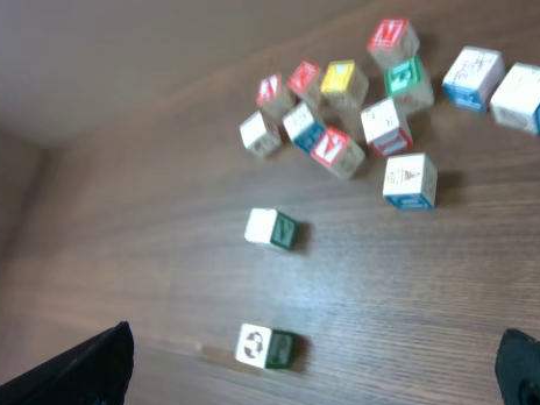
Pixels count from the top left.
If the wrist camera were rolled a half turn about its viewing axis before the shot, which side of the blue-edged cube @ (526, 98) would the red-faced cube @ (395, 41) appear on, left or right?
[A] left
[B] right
[B]
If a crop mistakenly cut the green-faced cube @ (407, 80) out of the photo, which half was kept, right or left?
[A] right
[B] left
[B]
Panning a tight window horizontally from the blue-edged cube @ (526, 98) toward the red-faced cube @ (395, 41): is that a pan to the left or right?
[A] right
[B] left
[B]
